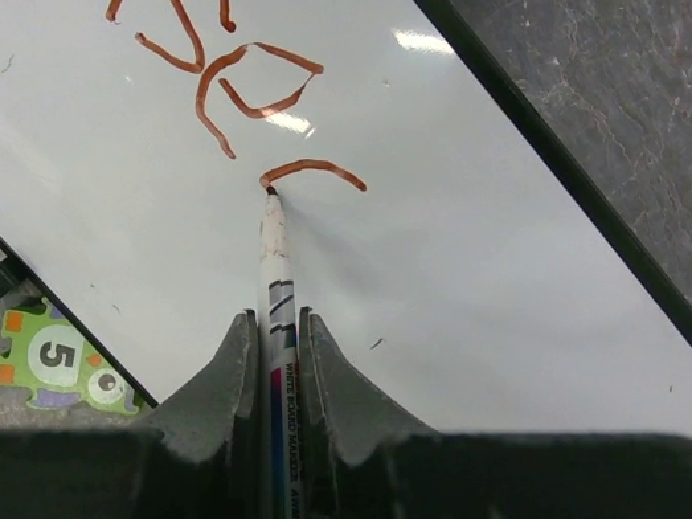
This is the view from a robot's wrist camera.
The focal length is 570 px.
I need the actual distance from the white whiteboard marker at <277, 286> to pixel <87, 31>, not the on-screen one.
That's roughly 11.1 centimeters.
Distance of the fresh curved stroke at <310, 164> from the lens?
It's 17.5 centimeters away.
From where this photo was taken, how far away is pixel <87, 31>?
Its depth is about 17.9 centimeters.
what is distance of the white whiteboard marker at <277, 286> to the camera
Roughly 14.3 centimeters from the viewpoint.
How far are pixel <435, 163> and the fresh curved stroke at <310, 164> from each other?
The distance is about 3.8 centimeters.
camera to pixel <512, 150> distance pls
I'd estimate 15.3 centimeters.
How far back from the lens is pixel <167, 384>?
Around 25.4 centimeters.
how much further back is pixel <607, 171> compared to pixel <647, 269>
By about 18.2 centimeters.
